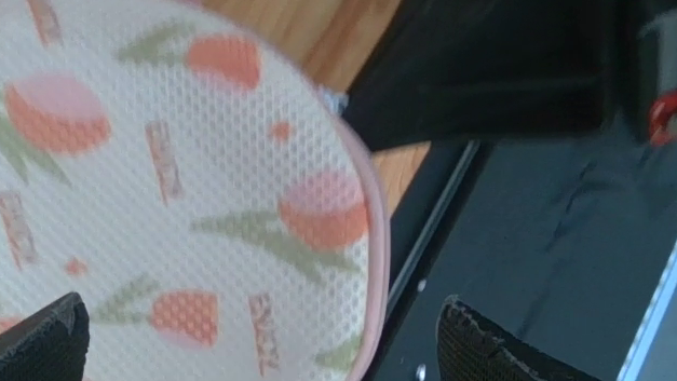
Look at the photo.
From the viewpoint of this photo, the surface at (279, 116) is 20cm away.
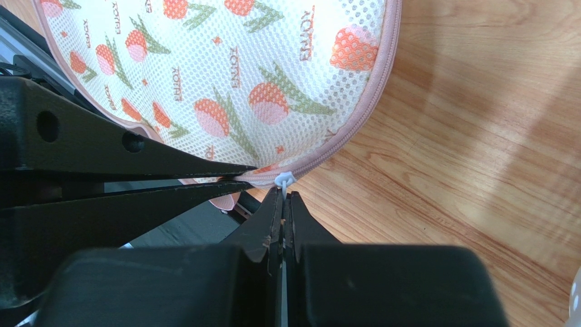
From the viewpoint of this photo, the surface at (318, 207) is 20cm away.
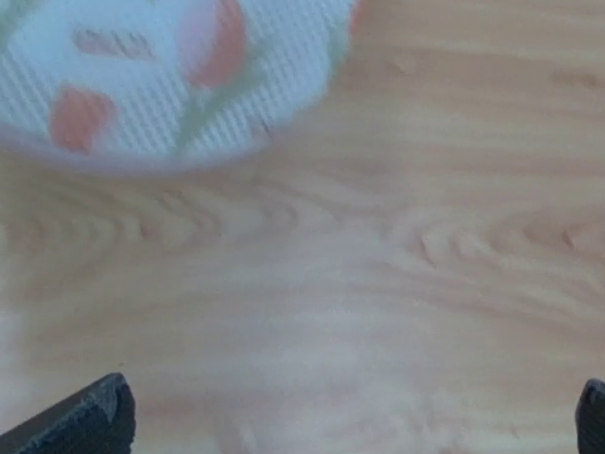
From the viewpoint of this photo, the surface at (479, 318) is 34cm away.
